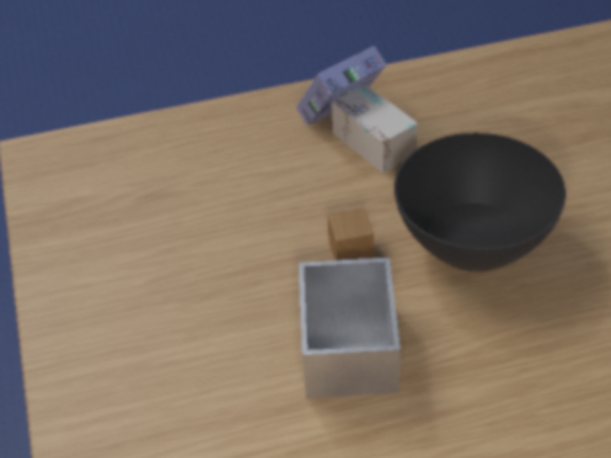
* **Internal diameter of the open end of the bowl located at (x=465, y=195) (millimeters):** 164 millimeters
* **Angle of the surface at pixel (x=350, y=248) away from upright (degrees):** 1°
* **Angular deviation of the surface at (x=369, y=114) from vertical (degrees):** 90°
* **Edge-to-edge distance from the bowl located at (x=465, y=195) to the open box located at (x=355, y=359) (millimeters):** 39 millimeters
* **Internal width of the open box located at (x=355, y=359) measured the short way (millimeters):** 78 millimeters
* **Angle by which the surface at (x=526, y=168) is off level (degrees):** 68°
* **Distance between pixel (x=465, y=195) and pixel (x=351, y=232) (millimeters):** 144 millimeters
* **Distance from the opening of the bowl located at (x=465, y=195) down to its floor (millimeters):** 67 millimeters
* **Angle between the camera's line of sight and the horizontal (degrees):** 45°
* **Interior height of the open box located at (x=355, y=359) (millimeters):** 60 millimeters
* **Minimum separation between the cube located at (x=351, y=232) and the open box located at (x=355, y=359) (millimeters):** 51 millimeters
